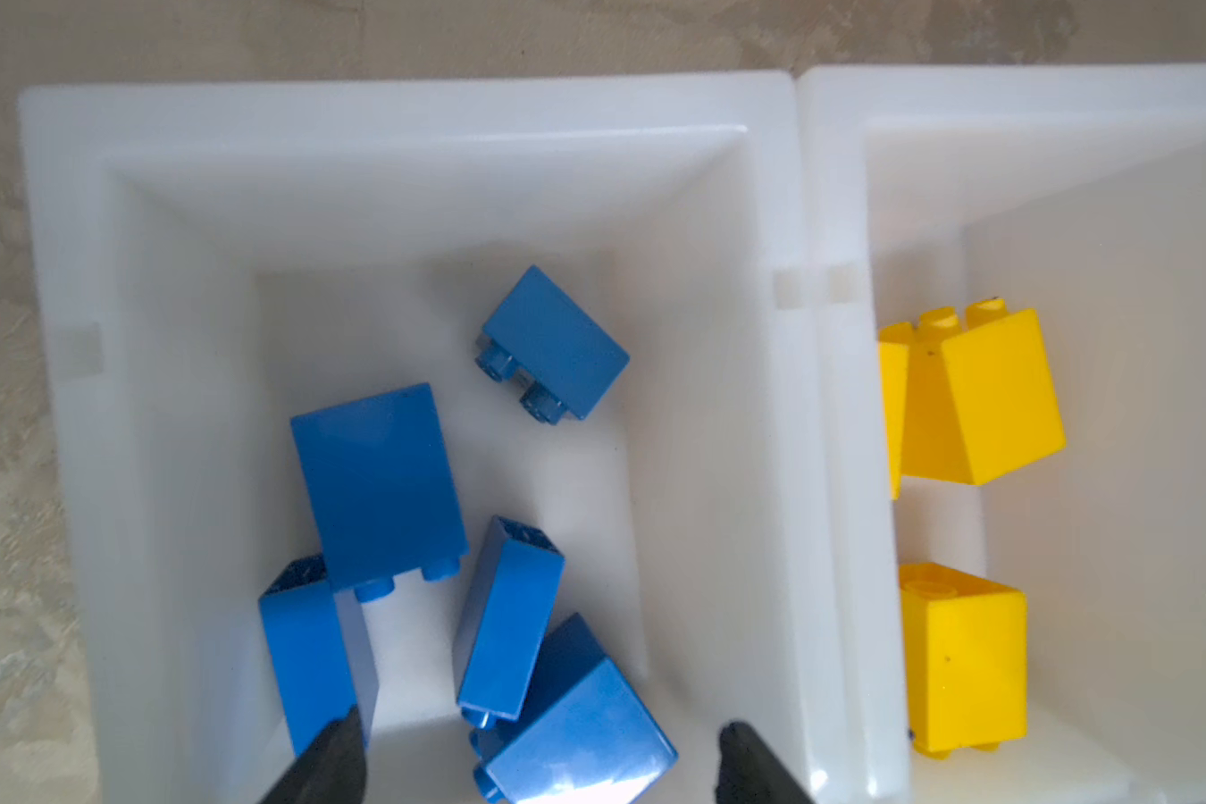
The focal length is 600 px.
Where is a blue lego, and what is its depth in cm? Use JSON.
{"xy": [546, 338], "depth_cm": 14.2}
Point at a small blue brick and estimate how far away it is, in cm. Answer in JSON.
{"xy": [515, 580], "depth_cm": 14.3}
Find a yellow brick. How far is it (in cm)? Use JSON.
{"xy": [962, 614], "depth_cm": 16.2}
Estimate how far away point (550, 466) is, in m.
0.175
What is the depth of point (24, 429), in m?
0.155
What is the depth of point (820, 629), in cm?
10.5
